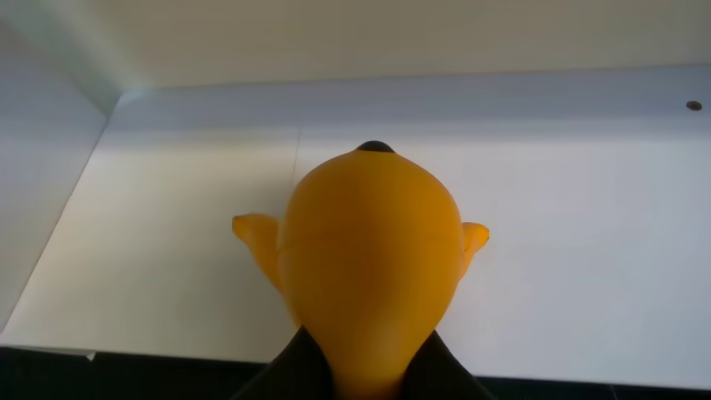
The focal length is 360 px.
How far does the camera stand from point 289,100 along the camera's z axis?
0.274 metres

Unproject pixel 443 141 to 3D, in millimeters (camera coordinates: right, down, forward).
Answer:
(62, -39, 238)

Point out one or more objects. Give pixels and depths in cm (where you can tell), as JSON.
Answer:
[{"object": "shelf", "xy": [601, 277], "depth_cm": 18.4}, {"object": "orange plush toy", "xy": [372, 267]}]

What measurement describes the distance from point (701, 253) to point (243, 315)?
0.794ft

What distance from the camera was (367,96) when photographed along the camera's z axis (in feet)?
0.874

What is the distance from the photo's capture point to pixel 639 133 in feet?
0.731

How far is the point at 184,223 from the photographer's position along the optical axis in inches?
9.11

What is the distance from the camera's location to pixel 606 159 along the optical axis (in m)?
0.217

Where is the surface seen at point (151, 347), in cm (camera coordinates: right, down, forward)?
(-10.7, 8.0, 19.4)

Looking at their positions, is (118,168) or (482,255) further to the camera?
(118,168)

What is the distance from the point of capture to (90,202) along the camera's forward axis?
0.819ft

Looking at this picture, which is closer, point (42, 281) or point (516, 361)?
point (516, 361)

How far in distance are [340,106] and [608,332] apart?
0.685ft

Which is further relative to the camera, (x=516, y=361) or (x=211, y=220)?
(x=211, y=220)

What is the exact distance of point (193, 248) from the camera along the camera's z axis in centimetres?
22.2

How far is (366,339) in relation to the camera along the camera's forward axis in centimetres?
7.3

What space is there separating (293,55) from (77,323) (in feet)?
0.719

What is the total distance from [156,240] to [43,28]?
0.153 m
